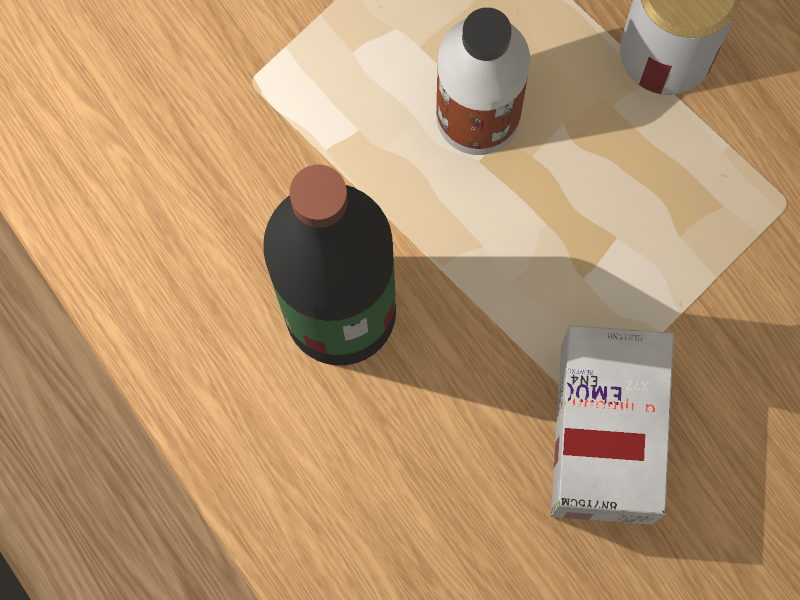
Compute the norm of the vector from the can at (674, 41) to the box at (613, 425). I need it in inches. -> 9.8
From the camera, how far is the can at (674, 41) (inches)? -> 47.1
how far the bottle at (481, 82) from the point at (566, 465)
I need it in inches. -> 9.7
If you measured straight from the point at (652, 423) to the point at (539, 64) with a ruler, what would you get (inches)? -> 11.1
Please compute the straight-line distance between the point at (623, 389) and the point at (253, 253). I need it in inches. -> 10.8
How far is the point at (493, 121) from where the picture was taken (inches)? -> 48.1
